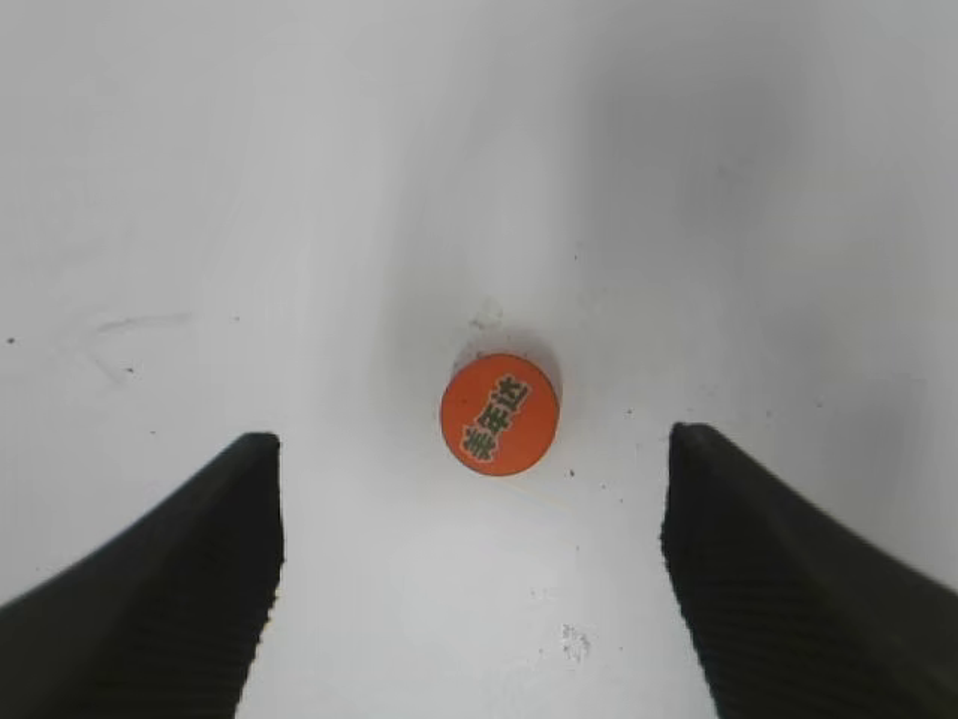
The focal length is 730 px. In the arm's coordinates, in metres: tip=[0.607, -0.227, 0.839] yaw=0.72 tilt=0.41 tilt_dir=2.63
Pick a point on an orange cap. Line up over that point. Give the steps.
Orange cap: at (500, 405)
Spot straight below the gripper: (499, 437)
Error right in the image: about 0.000 m
Error up in the image: about 0.008 m
Image right, in the arm's axes = (cos(yaw), sin(yaw)) = (cos(0.72), sin(0.72)) = (0.752, 0.659)
Image up, in the arm's axes = (-sin(yaw), cos(yaw)) = (-0.659, 0.752)
Move = error right * image right + error up * image up = 0.000 * (0.752, 0.659) + 0.008 * (-0.659, 0.752) = (-0.005, 0.006) m
Goal = tip + move = (0.607, -0.227) + (-0.005, 0.006) = (0.602, -0.221) m
Length of the move = sqrt((-0.005)^2 + 0.006^2) = 0.008 m
Lined up before moving (within 0.02 m)? 0.008 < 0.02, so yes
